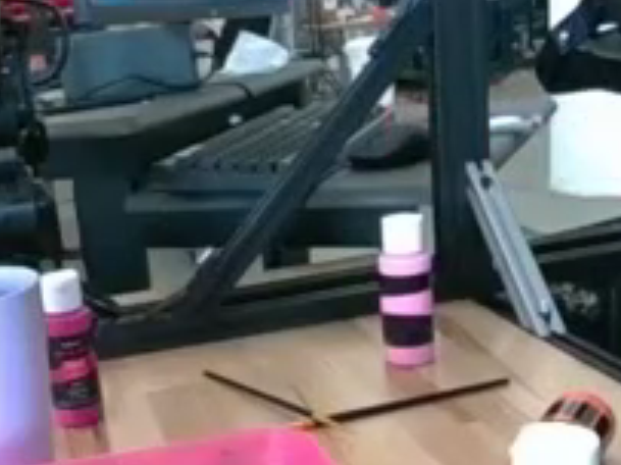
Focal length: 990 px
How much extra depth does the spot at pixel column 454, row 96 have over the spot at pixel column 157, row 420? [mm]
It's 249 mm deeper.
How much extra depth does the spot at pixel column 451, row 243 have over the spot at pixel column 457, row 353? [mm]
It's 144 mm deeper.
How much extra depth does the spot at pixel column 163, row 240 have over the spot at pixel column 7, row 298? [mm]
It's 354 mm deeper.
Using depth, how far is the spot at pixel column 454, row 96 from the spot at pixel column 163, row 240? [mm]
Straight line: 248 mm.
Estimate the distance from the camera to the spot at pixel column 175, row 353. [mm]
The spot at pixel column 175, row 353 sits about 599 mm away.
